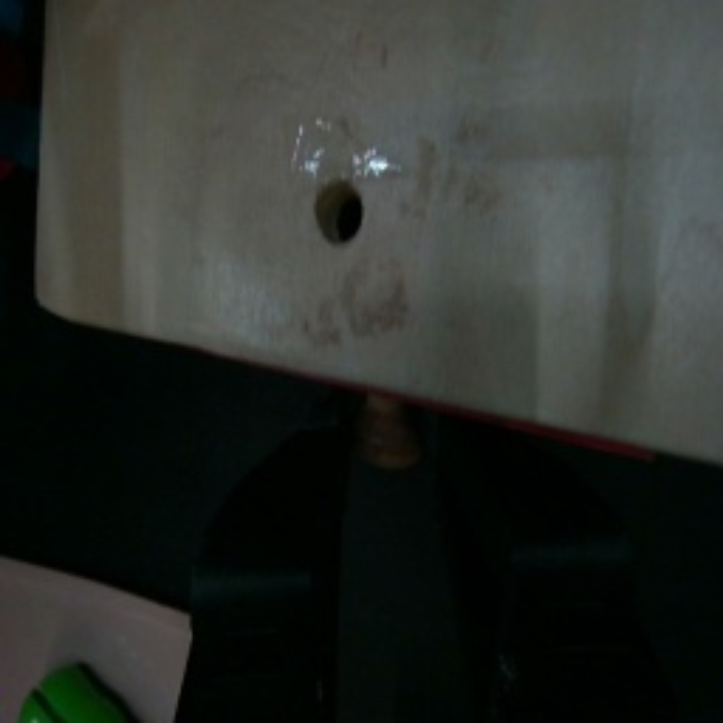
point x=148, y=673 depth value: 20 centimeters
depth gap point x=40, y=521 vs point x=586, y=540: 15 centimeters
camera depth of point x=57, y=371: 21 centimeters
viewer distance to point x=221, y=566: 7 centimeters
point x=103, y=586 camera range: 20 centimeters
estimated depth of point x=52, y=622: 22 centimeters
